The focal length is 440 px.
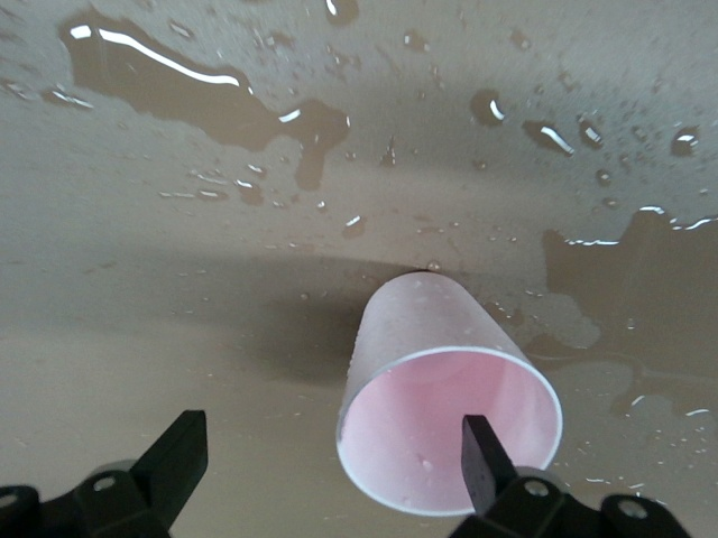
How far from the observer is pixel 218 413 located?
9.91 inches

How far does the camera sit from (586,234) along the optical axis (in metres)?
0.21

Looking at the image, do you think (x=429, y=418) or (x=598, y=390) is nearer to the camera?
(x=429, y=418)

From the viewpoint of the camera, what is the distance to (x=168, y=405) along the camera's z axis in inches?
9.80

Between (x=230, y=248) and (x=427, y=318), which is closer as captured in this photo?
(x=427, y=318)

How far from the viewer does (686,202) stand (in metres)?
0.20

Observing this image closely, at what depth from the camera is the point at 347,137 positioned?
0.621 ft

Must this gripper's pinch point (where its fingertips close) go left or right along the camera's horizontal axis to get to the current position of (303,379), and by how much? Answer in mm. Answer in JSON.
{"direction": "left", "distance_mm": 23}

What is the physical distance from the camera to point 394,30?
173 millimetres

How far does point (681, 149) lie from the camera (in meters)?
0.19

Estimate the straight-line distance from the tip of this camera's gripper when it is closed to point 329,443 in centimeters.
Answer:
10.6

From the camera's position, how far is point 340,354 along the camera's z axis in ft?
0.77

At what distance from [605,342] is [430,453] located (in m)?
0.12

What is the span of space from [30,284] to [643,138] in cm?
29.9

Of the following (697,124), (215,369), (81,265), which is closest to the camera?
(697,124)

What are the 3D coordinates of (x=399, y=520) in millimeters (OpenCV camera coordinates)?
(25, 167, 292)

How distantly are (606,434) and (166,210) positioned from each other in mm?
277

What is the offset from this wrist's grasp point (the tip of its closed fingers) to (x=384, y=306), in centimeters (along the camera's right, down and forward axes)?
(2.0, -4.8, 2.3)

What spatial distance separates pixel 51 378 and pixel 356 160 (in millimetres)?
208

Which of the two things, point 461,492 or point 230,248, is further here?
point 230,248

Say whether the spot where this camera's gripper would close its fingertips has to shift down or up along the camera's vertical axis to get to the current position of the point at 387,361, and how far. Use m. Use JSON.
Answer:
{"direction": "up", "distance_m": 0.034}

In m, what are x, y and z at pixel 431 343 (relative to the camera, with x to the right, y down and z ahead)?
(0.022, 0.022, 0.139)

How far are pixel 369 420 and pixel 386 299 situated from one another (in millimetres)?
53

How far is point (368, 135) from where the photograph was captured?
0.620 feet

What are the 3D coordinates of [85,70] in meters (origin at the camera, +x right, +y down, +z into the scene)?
(-0.114, -0.084, 0.178)

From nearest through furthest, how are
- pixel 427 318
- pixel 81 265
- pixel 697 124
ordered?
pixel 427 318, pixel 697 124, pixel 81 265

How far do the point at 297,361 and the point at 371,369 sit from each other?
0.10m
